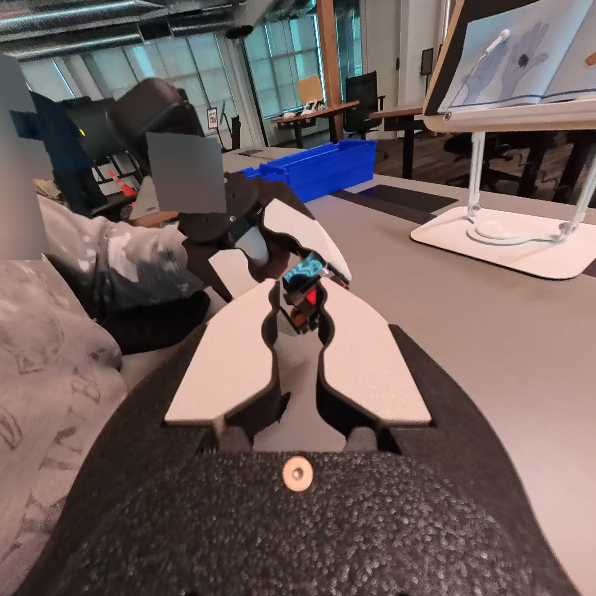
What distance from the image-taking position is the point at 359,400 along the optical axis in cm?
6.7

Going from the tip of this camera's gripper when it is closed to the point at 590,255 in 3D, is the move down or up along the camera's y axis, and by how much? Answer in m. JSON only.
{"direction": "up", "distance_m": 0.047}

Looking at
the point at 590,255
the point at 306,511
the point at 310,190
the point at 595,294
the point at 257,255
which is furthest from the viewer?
the point at 310,190

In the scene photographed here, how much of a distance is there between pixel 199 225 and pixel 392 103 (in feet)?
19.536

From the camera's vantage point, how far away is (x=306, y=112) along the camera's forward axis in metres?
3.060

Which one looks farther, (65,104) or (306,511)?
(65,104)

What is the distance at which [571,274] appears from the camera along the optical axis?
0.303m

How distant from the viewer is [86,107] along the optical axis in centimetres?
440.9

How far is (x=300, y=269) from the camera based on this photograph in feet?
0.518

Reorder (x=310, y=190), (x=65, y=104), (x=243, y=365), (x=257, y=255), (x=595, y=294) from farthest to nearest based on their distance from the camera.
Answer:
(x=65, y=104), (x=310, y=190), (x=595, y=294), (x=257, y=255), (x=243, y=365)

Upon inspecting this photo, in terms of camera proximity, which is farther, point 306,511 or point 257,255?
point 257,255

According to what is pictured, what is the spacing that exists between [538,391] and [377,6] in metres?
6.369

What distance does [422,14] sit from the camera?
12.174ft

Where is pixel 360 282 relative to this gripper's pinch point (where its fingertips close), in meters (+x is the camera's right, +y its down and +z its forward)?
(0.096, -0.016, 0.238)

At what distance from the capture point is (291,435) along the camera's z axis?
0.225 metres

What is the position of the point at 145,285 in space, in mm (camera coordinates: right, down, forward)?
(-209, -17, 342)

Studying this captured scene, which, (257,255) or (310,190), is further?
(310,190)

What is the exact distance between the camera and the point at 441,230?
1.466 feet

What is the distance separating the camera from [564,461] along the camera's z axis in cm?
17.5

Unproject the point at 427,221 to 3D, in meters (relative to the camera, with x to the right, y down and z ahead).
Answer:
(0.255, -0.150, 0.491)

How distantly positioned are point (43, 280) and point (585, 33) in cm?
60.8

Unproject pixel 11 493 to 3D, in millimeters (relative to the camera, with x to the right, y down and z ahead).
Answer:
(-176, 120, 153)

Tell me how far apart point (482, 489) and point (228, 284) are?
0.173 m

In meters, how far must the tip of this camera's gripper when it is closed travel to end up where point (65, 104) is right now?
6.760

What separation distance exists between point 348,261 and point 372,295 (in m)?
0.107

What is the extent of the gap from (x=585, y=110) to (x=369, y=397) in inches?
15.25

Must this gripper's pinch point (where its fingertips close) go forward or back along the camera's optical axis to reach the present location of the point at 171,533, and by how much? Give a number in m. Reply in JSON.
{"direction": "back", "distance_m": 0.102}
